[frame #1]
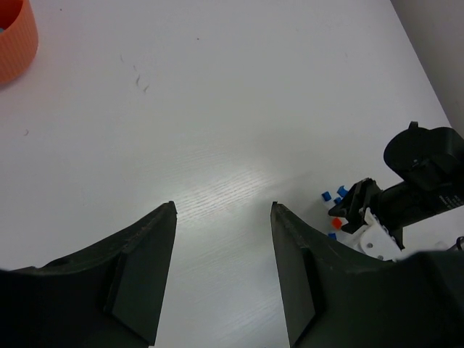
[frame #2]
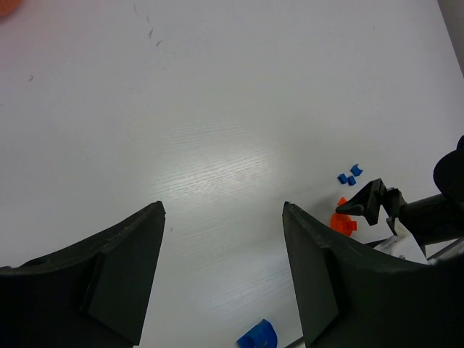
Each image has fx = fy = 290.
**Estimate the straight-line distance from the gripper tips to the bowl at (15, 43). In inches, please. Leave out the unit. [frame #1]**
12.7

